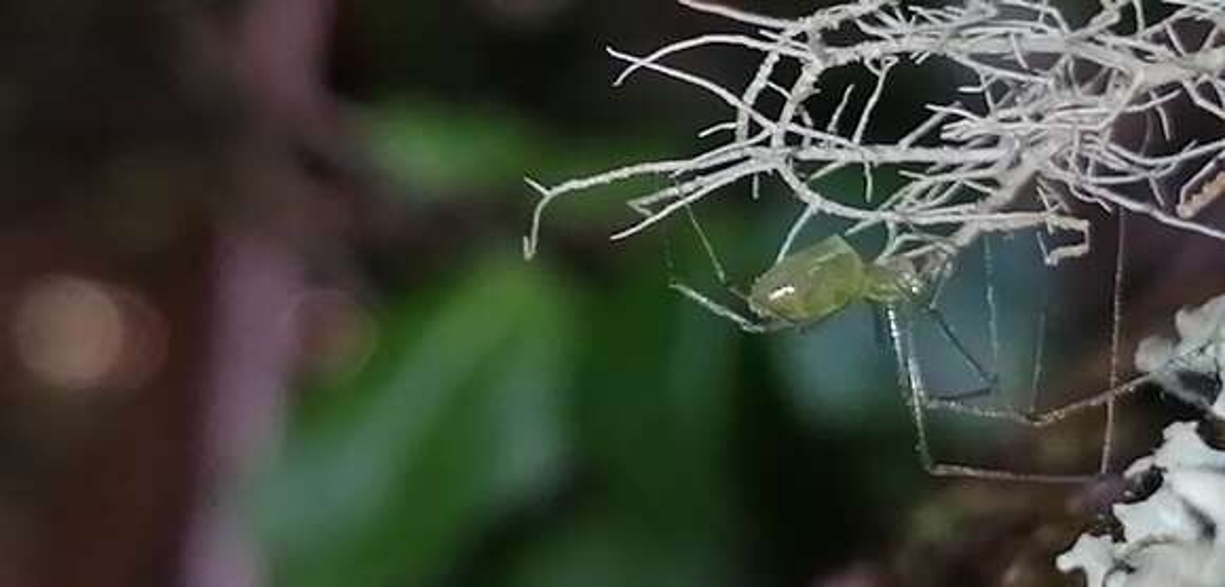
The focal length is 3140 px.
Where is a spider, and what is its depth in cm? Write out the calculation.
Position in the image: (898, 307)
Edges: (695, 226), (1105, 459)
Size in the image = √((1105 − 695)² + (459 − 226)²) = 472 px
True size ≈ 1.4 cm
Depth = focal length × true size ÷ size in the image = 3140 × 1.4 ÷ 472 = 9.3 cm
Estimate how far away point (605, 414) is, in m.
0.14
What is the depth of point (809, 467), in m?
0.14
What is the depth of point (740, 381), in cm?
13.8
